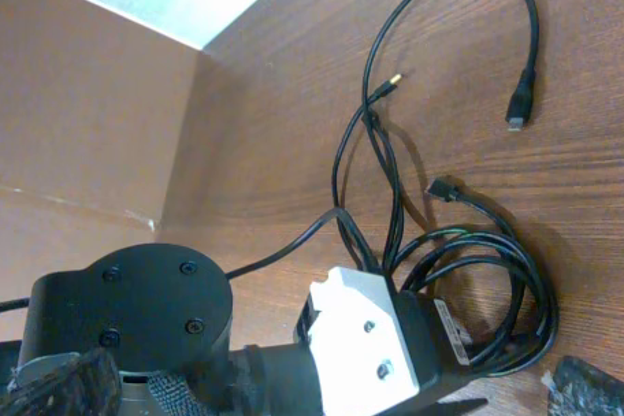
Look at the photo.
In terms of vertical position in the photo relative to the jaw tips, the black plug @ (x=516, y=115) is further up.
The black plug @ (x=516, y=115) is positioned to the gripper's right.
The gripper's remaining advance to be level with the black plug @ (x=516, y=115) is 0.242 meters.
